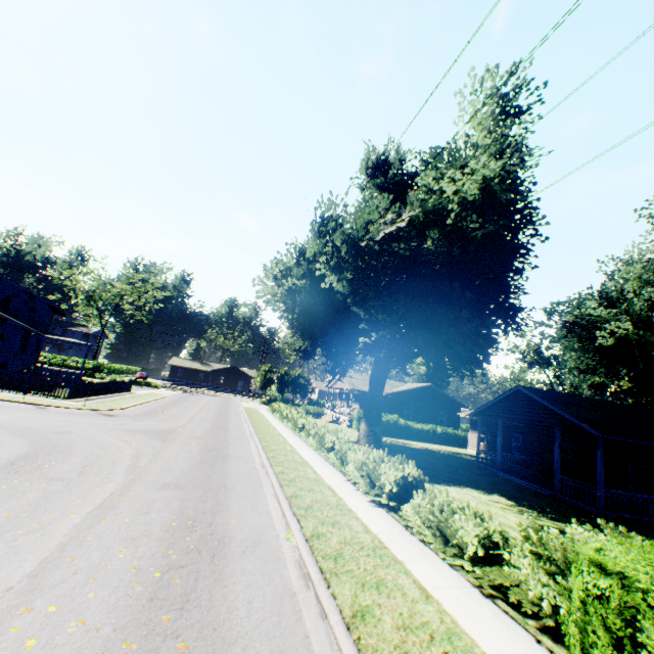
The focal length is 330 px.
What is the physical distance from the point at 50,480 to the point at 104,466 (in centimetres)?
182

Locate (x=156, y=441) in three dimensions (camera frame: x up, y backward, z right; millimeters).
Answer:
(-5139, -14617, -7606)

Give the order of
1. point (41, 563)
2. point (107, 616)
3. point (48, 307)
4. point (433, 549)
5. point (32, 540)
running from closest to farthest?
point (107, 616)
point (41, 563)
point (32, 540)
point (433, 549)
point (48, 307)

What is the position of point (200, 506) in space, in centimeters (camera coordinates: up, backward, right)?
(-459, -837, -323)

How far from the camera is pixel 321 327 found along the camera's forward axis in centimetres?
2958

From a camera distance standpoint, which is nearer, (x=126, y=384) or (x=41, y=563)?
(x=41, y=563)

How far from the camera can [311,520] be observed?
8.36 meters

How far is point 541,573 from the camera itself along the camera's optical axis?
5.84 m

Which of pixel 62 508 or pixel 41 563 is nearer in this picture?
pixel 41 563

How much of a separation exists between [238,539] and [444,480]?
1300 centimetres

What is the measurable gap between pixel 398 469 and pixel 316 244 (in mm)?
12102

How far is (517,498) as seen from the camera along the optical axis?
15578mm

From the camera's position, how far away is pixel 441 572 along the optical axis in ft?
22.2

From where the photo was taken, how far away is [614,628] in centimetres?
429

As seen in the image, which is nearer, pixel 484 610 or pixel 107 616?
pixel 107 616

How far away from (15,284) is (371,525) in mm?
43913

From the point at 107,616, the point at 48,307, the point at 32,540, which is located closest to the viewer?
the point at 107,616

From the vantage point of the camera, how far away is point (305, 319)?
72.0 ft

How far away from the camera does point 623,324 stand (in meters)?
26.7

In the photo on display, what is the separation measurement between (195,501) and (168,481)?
1685 mm

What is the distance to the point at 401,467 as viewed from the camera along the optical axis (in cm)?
1147

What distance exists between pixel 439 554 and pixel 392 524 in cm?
164

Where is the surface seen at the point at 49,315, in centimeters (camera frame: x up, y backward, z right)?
(145, -4022, -3412)
